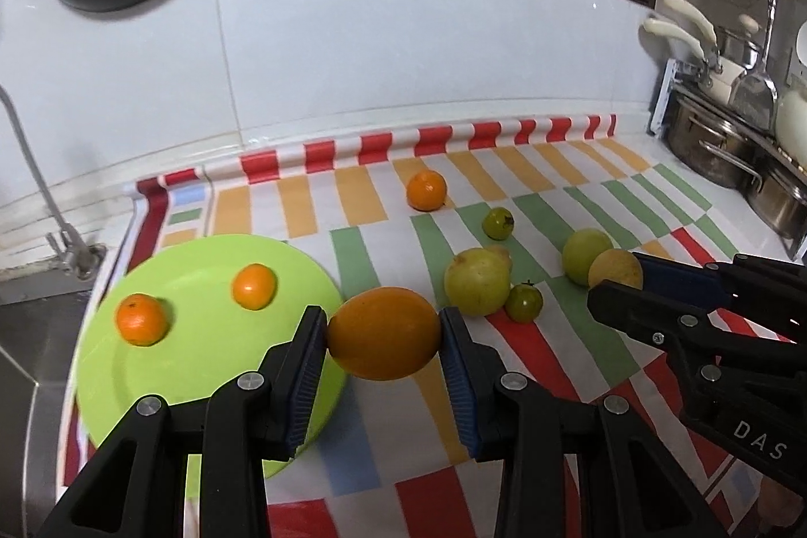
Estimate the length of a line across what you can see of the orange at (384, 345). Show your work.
Actual size ≈ 3.0 cm
Endpoints: (384, 287), (384, 380)
Size in pixels = 380 - 287 = 93 px
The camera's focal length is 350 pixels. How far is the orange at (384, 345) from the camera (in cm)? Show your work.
Distance = focal length * actual size / size in pixels = 350 * 3.0 / 93 = 11.3 cm
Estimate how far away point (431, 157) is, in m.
0.43
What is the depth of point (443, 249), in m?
0.31
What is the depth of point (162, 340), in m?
0.22
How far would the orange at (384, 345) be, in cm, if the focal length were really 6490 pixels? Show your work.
Distance = focal length * actual size / size in pixels = 6490 * 3.0 / 93 = 209.4 cm
